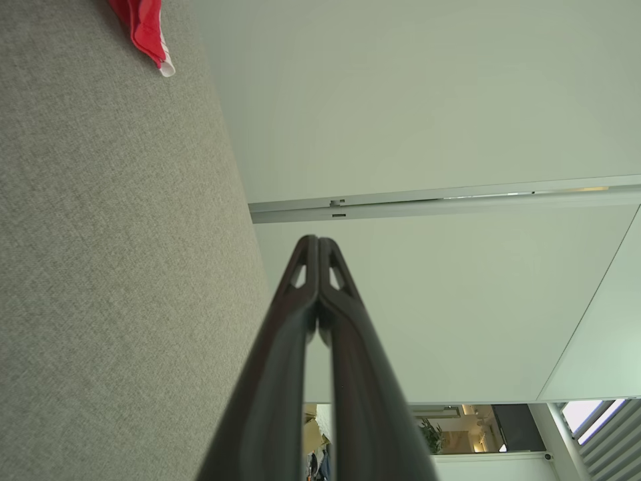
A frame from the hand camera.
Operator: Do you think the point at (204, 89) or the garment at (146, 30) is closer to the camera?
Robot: the garment at (146, 30)
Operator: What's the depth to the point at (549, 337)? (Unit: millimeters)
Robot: 870 mm
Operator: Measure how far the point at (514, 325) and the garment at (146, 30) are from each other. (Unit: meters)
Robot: 0.952 m
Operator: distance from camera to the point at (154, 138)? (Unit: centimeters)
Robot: 21.0 cm
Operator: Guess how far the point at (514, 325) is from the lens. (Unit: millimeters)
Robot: 843 mm
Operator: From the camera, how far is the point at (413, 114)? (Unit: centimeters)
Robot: 58.0 cm
